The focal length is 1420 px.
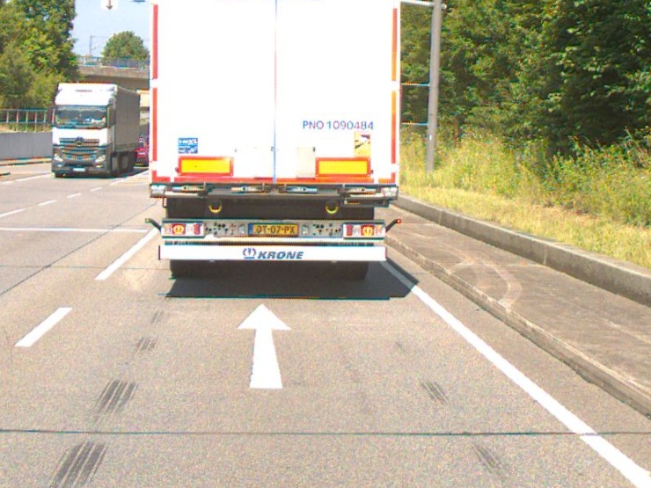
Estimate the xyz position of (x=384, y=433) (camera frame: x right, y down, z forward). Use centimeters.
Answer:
(33, 101, 810)

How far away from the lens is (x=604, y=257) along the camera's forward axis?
16.4 meters

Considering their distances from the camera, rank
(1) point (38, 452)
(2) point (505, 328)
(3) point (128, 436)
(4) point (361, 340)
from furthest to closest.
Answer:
(2) point (505, 328)
(4) point (361, 340)
(3) point (128, 436)
(1) point (38, 452)

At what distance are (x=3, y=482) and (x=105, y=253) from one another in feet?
48.2

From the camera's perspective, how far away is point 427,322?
13.3 meters

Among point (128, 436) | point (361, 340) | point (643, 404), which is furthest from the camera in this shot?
point (361, 340)

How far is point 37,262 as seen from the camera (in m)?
19.4

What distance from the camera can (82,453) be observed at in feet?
24.1

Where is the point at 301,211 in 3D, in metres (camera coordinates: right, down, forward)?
(-0.28, -0.36, 16.32)

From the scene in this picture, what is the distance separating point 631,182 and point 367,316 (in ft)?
33.0

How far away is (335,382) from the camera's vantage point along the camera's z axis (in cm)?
985

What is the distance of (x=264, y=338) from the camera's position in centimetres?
1199

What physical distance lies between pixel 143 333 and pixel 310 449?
16.2ft

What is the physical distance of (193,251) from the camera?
16.8m

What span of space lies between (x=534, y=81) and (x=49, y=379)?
83.9ft

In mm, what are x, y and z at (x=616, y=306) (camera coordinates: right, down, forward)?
(2781, 568, 13702)

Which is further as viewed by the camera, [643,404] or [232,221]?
[232,221]

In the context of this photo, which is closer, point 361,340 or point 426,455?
point 426,455

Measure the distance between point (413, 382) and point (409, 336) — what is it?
2.49m

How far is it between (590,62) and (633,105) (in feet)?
3.72

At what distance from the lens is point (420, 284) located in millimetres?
17160

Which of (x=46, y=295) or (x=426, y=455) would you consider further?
(x=46, y=295)

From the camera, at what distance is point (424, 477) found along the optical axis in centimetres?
690
